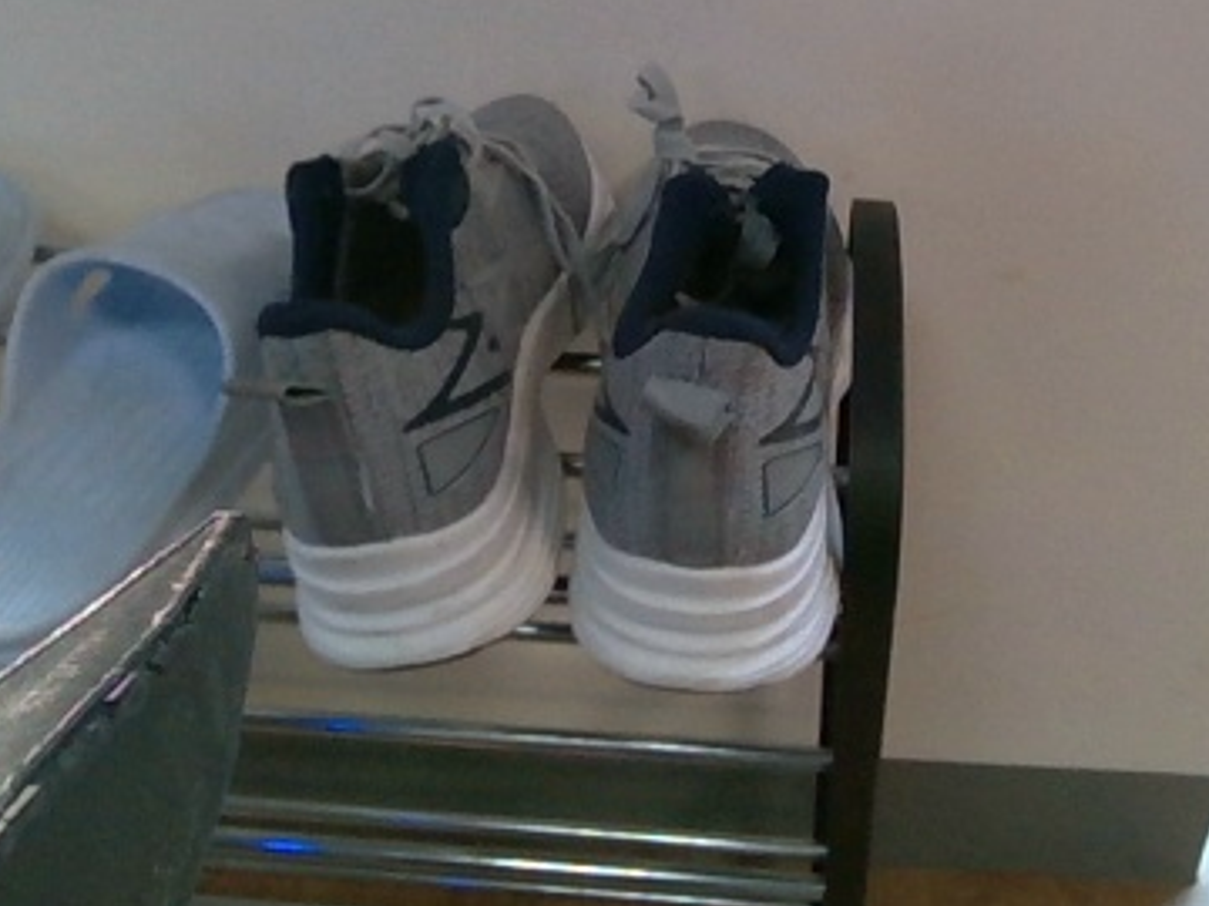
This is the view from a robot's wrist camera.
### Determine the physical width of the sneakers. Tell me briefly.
Close to 8.9 cm.

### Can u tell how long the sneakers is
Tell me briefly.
My estimate is 19.2 cm.

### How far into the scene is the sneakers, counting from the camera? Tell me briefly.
It's roughly 39.3 cm from the lens.

